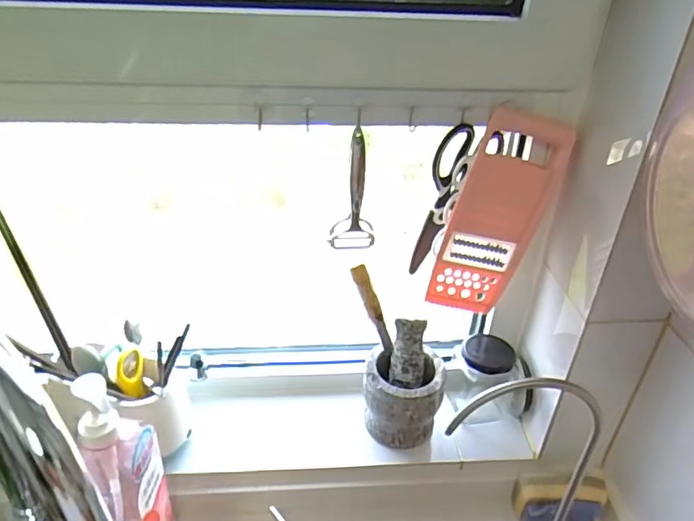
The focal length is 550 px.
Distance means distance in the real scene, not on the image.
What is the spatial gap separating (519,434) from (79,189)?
797mm

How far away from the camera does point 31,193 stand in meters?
0.87

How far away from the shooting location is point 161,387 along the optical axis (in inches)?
25.63

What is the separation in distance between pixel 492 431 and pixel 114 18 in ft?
2.59

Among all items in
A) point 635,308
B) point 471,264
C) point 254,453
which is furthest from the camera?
point 254,453

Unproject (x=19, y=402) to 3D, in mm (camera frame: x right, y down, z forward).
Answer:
(-185, 80, 311)

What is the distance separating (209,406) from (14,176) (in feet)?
1.54

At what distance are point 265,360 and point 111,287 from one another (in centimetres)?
28.7

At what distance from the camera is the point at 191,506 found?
0.70 metres

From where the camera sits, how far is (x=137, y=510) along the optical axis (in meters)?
0.56

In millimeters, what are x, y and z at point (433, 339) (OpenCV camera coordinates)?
(138, 126, 881)

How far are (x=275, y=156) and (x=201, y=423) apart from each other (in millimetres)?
499

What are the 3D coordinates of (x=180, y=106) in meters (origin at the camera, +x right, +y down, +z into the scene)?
(-0.268, -0.248, 0.884)

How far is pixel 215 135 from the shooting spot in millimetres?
996

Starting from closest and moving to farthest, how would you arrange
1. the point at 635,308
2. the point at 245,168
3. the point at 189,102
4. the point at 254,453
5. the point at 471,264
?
the point at 635,308 < the point at 471,264 < the point at 254,453 < the point at 189,102 < the point at 245,168

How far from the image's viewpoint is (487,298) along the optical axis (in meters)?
0.70

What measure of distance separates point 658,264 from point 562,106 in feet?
0.87

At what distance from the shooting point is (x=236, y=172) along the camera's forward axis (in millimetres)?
1013

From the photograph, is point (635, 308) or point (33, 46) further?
point (33, 46)

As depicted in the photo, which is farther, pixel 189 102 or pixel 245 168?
pixel 245 168

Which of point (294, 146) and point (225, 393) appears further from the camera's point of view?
point (294, 146)

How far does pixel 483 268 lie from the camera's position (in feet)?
2.26

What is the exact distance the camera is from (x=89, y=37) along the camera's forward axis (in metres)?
0.77
